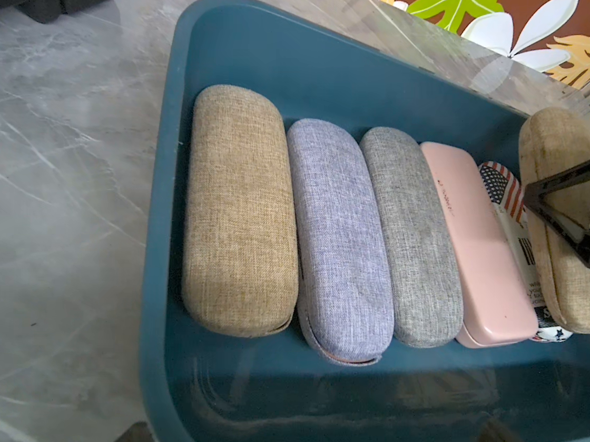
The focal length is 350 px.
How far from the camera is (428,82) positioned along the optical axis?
0.28m

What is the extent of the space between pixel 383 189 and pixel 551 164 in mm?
132

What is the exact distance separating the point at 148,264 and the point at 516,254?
0.28 m

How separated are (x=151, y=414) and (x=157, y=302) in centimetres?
3.3

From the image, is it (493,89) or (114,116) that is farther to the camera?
(493,89)

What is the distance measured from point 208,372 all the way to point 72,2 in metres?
0.23

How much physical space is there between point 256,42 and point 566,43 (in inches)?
24.41

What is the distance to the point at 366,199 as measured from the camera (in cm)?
23.6

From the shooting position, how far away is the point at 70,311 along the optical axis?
0.18 meters

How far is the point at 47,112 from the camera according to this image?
8.64 inches

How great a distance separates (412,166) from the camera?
10.42 inches

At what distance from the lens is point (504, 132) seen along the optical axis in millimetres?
324

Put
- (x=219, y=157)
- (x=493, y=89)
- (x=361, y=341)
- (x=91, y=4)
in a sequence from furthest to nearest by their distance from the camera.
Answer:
(x=493, y=89), (x=91, y=4), (x=219, y=157), (x=361, y=341)

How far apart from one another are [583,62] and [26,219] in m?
0.84

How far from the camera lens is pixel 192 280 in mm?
172

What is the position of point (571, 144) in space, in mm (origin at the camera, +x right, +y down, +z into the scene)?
(209, -53, 259)

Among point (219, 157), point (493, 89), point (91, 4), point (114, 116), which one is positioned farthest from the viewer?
point (493, 89)

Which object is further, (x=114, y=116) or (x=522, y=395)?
(x=522, y=395)

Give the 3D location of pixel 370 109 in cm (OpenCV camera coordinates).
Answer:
(6.2, -8.4, 29.0)

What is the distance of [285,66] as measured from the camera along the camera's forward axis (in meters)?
0.25

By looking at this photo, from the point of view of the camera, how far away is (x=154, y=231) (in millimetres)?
134

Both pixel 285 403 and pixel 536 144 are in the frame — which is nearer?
pixel 285 403

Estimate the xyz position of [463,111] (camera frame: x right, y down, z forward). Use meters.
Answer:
(0.146, -0.087, 0.302)
